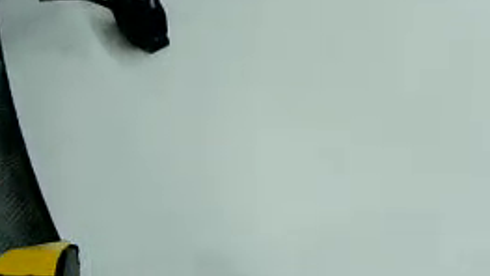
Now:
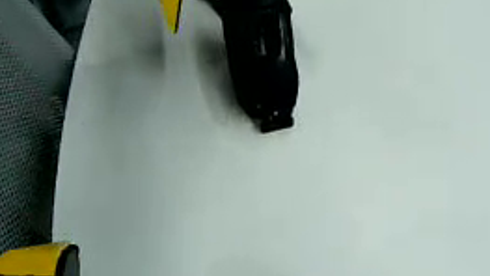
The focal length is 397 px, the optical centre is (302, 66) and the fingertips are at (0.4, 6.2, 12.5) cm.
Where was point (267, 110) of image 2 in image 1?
[152, 38]
